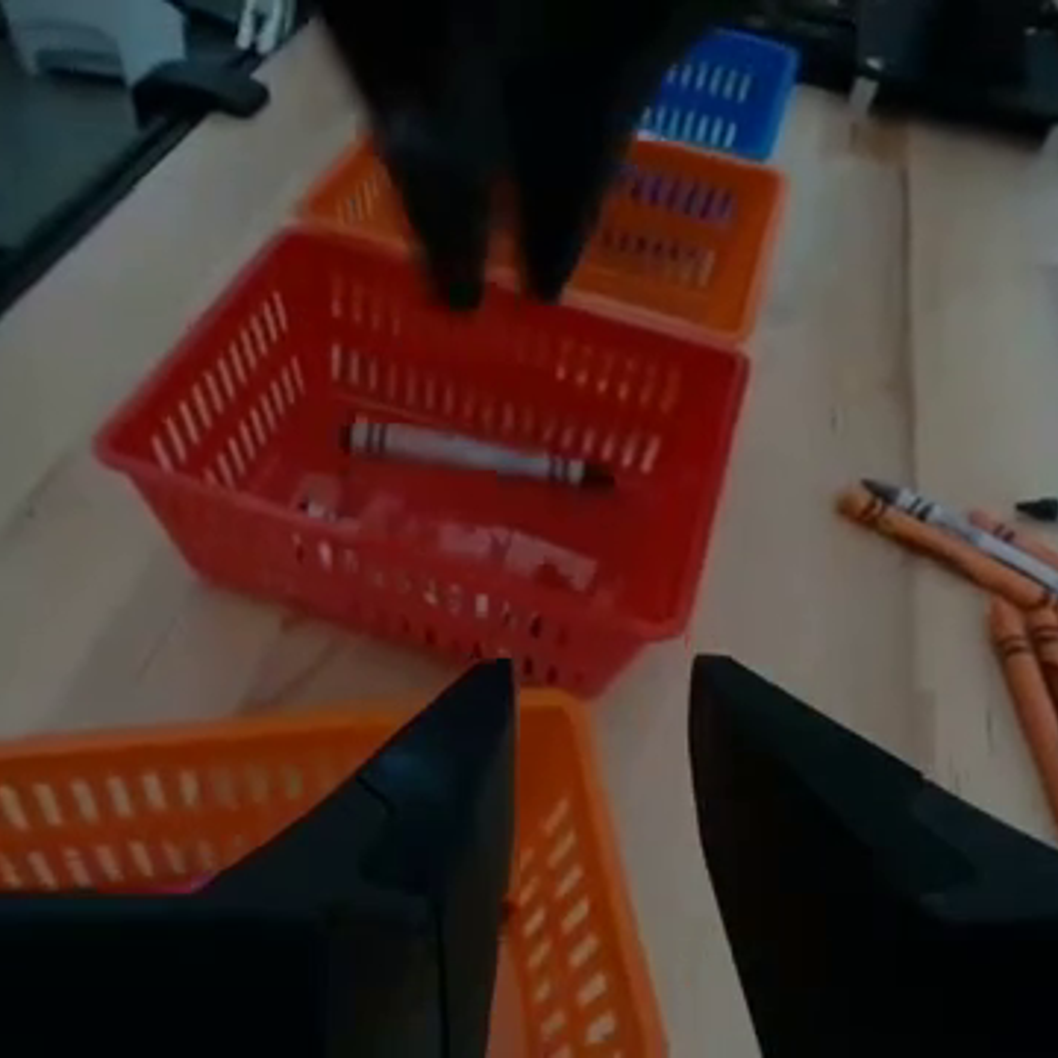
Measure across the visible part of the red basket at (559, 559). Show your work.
Physical size ≈ 14.8 cm
Edges: (149, 377), (706, 536)
Size in the image = sqrt((706 - 149)^2 + (536 - 377)^2) = 579 px
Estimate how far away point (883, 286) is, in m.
0.420
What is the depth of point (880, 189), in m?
0.475
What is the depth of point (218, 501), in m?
0.234
